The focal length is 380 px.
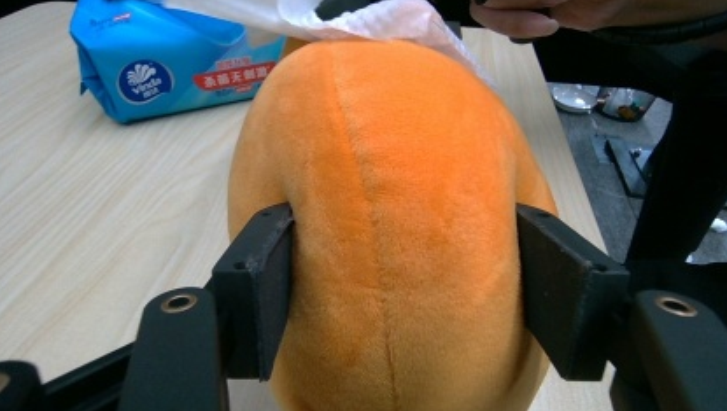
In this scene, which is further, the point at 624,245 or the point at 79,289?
the point at 624,245

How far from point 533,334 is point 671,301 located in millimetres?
28

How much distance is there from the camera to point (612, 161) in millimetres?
1262

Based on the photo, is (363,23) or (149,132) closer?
(363,23)

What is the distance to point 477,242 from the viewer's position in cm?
8.0

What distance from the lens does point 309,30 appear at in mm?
114

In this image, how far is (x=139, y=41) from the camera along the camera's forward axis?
0.253 metres

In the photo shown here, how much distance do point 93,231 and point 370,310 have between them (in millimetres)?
203

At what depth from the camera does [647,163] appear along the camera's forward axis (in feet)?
3.992

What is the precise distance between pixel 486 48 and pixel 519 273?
1.145 ft

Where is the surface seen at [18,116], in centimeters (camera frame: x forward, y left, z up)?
(29.2, 26.6, 6.9)

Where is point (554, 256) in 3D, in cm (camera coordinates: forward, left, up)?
(7.8, -3.9, -1.0)

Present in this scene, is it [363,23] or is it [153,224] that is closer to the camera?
[363,23]

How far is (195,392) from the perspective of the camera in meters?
0.046

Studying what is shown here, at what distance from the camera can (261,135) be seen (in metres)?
0.102

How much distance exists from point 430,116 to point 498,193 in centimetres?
2.4

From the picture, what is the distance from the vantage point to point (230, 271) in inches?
2.53

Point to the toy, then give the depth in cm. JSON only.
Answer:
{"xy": [389, 222], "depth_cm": 7.8}
